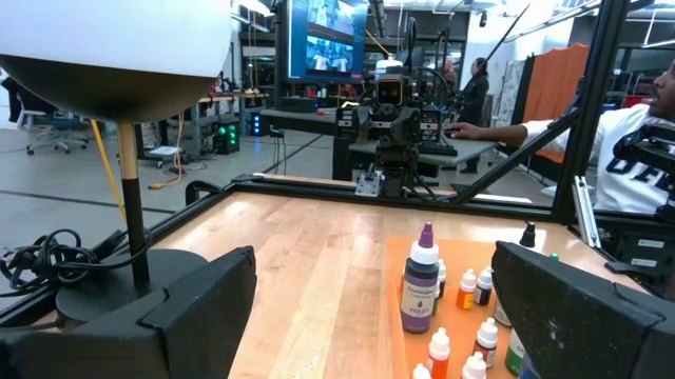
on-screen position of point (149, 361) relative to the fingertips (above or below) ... below
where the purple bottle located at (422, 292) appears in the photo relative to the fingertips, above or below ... below
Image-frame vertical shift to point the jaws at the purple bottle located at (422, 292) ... down
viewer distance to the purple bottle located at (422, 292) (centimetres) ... 35.2
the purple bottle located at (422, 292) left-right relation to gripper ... right
